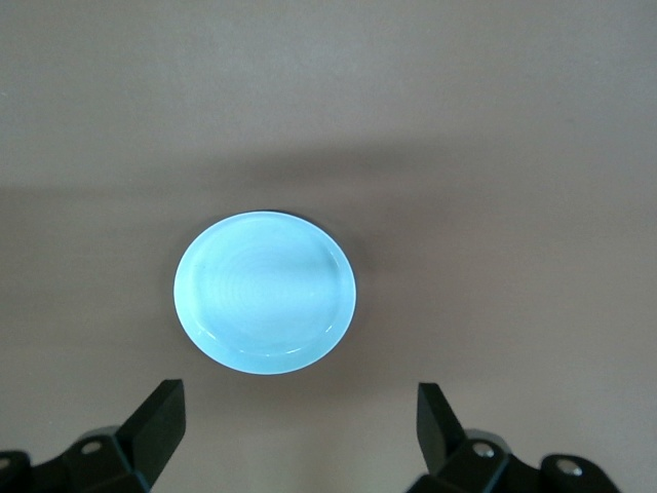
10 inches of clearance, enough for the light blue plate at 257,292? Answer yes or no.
Yes.
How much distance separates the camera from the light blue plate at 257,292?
About 16.6 inches.
